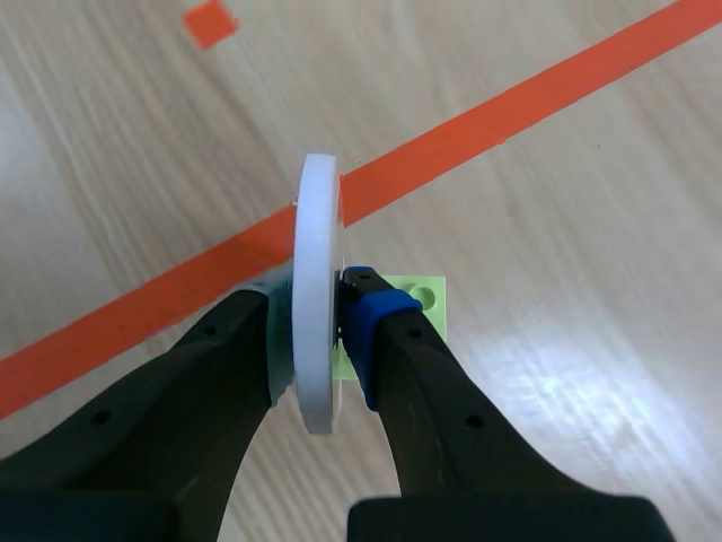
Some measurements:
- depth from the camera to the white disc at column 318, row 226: 87 millimetres
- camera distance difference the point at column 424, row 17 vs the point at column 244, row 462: 38 millimetres
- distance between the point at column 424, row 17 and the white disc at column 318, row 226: 165 millimetres
